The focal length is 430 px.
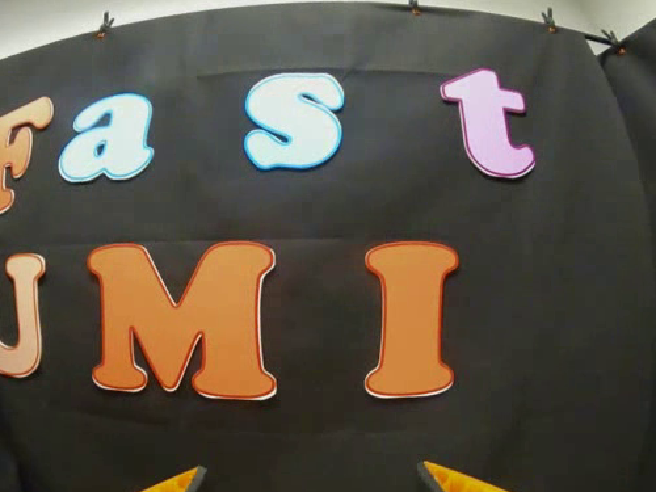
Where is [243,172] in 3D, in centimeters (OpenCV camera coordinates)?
(-15.6, -15.8, 77.0)

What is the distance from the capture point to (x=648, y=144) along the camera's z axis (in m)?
0.742

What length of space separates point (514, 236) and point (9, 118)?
123.6 cm

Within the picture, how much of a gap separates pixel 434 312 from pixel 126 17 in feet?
3.942

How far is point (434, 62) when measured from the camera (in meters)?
0.824

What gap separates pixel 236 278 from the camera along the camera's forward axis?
726 mm

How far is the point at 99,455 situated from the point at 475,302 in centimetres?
83.2

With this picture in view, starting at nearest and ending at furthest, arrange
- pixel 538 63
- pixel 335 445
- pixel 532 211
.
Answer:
pixel 335 445, pixel 532 211, pixel 538 63

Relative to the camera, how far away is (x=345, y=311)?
720 mm

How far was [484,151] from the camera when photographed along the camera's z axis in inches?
30.69

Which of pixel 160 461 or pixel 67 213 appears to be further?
pixel 67 213

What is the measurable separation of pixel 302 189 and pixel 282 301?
230mm

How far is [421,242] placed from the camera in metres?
0.740

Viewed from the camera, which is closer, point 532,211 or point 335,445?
point 335,445

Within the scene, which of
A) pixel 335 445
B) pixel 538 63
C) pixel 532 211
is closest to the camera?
pixel 335 445

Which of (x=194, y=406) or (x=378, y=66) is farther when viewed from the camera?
(x=378, y=66)

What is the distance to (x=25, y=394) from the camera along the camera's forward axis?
0.713 meters

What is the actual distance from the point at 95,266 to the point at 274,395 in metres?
0.448

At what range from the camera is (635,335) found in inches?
27.40

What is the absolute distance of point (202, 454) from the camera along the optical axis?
0.677 metres

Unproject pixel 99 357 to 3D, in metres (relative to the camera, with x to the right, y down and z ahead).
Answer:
(-0.449, 0.241, 0.716)

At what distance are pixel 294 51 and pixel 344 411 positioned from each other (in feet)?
2.709

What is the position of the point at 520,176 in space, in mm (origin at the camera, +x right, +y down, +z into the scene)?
(381, -163, 771)
